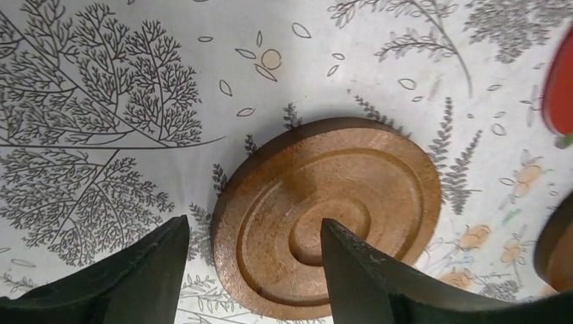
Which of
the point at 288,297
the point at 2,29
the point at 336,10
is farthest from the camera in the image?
the point at 288,297

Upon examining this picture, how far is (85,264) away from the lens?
0.151m

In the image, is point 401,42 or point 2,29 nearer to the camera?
point 2,29

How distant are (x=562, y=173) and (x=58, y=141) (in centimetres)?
24.6

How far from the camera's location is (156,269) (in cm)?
9.8

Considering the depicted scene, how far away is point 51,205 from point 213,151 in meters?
0.066

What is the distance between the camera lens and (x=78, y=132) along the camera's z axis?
126mm

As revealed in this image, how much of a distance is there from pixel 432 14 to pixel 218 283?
149mm

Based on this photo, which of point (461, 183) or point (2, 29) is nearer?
point (2, 29)

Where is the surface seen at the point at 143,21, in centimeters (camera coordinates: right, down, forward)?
(-4.6, -4.5, 11.6)

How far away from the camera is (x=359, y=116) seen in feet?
0.512

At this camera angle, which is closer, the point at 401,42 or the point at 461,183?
the point at 401,42

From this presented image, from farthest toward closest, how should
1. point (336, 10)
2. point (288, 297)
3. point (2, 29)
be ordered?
point (288, 297), point (336, 10), point (2, 29)

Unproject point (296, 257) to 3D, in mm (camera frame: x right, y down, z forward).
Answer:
(5, 45, 173)

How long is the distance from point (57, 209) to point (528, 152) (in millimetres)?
221

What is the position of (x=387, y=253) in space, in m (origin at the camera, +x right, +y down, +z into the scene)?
(0.051, 0.046, 0.188)

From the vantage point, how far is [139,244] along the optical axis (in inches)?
4.13

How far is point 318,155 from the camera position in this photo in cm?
14.9

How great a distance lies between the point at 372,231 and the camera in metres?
0.178

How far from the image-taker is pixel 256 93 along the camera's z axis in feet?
0.455

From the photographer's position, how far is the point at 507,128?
18.3cm

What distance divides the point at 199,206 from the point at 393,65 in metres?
0.097

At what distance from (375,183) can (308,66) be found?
0.197ft
